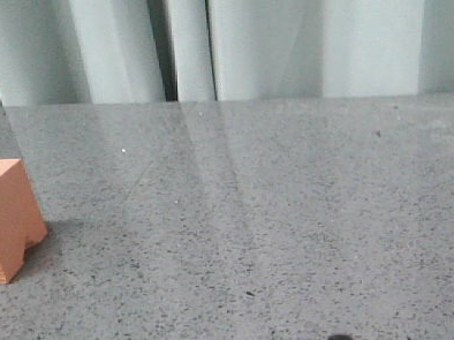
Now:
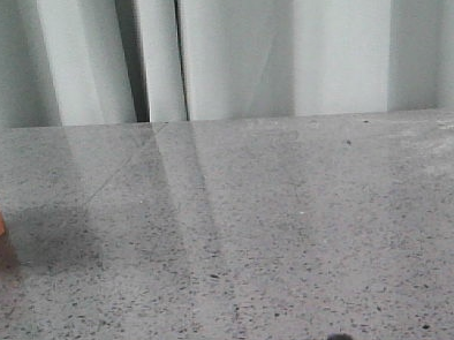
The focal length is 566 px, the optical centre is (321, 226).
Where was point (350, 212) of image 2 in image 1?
[380, 221]
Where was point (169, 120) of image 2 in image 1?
[198, 100]
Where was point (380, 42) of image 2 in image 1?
[413, 24]
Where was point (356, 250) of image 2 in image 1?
[386, 268]
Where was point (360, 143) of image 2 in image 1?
[389, 135]
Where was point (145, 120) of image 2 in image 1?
[174, 98]
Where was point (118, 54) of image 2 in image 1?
[147, 33]
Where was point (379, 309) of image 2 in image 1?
[409, 339]
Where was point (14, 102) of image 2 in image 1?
[45, 77]
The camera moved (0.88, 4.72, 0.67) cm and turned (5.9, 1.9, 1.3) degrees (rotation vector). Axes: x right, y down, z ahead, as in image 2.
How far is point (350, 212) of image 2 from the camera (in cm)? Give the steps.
Same point in image 1: (380, 221)
Lens distortion: small
Without the rotation = (380, 221) rotated by (-5.9, -1.9, -1.3) degrees = (362, 278)
Disparity in y = 278 − 212 = 66 px
Pixels from centre = 278 − 226 = 52 px
Depth = (focal length × move down − pixels from centre × move ahead) ÷ disparity = (566 × 4.72 − 52 × 0.67) ÷ 66 = (2671.52 − 34.84) ÷ 66 = 2636.68 ÷ 66 = 39.9 cm
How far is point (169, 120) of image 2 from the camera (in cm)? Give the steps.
Same point in image 1: (198, 100)
Lens distortion: small
Without the rotation = (198, 100) rotated by (-5.9, -1.9, -1.3) degrees = (178, 162)
Disparity in y = 162 − 120 = 42 px
Pixels from centre = 162 − 226 = -64 px
Depth = (focal length × move down − pixels from centre × move ahead) ÷ disparity = (566 × 4.72 − (-64) × 0.67) ÷ 42 = (2671.52 − (-42.88)) ÷ 42 = 2714.4 ÷ 42 = 64.6 cm
